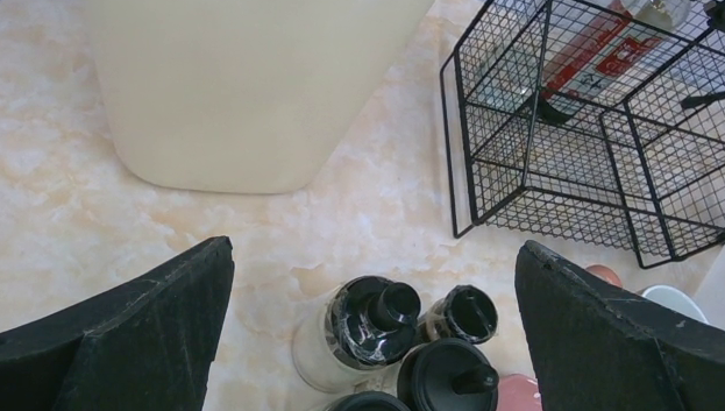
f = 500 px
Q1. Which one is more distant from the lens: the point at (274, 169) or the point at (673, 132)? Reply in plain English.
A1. It would be the point at (673, 132).

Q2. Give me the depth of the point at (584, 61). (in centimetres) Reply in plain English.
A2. It's roughly 49.2 cm from the lens.

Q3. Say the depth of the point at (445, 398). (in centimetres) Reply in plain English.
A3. About 31.4 cm.

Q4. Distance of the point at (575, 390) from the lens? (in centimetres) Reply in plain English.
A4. Approximately 10.4 cm.

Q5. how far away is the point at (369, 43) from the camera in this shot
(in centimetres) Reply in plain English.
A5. Close to 27.5 cm.

